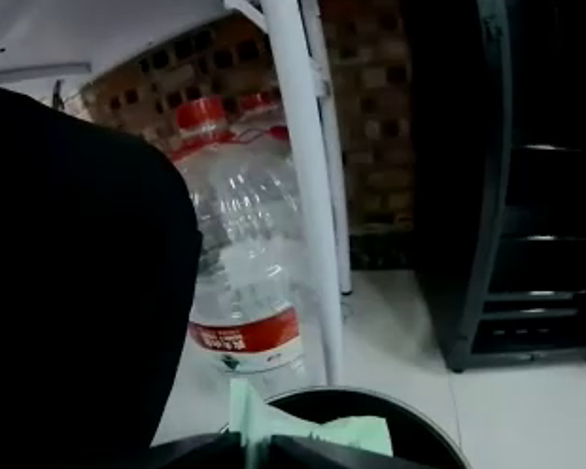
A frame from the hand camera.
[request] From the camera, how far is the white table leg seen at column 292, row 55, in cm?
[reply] About 24.9 cm
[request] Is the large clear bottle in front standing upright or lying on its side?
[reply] standing upright
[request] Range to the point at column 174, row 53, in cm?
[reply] About 71.1 cm
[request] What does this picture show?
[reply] A gripper holds a thin pale green item over a round dark container, with big clear red-capped bottles, white table legs and a black rack nearby on a light tiled floor.
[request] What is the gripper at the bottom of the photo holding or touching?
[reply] a thin pale green sheet or wrapper
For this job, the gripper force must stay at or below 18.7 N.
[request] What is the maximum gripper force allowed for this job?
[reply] 18.7 N
